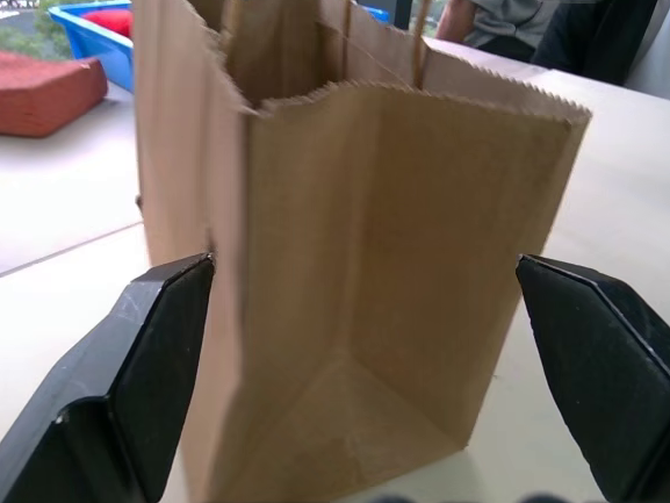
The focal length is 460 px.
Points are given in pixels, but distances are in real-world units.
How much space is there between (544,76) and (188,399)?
76.4cm

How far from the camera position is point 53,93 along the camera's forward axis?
1.196ft

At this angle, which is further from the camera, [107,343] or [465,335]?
[465,335]

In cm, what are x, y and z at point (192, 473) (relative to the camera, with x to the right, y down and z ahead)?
(-4.4, 6.9, 14.2)

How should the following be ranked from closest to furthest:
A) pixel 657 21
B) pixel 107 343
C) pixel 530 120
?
1. pixel 107 343
2. pixel 530 120
3. pixel 657 21

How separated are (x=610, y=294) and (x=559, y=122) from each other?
45 millimetres

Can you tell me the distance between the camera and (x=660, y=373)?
6.3 cm

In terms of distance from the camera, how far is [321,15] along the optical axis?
227 mm

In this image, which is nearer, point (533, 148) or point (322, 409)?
point (533, 148)

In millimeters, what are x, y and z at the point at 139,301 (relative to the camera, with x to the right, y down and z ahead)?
(-31, 8, 73)

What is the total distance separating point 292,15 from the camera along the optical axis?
229mm

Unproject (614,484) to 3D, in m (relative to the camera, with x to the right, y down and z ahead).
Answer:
(0.043, 0.036, 0.071)

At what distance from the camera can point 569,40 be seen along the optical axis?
0.799 m

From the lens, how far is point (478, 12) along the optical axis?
118.7cm

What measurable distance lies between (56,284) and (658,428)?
255 millimetres

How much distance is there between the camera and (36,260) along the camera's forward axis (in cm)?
24.6

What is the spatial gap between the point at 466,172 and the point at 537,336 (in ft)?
0.131

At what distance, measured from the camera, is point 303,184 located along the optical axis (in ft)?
0.305

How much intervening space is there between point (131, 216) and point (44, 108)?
0.156m

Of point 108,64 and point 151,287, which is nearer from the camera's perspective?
point 151,287

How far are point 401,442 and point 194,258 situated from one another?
11.0 cm

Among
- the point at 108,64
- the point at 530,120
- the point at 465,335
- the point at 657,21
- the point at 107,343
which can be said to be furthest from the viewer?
the point at 657,21

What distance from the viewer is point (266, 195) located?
86 mm
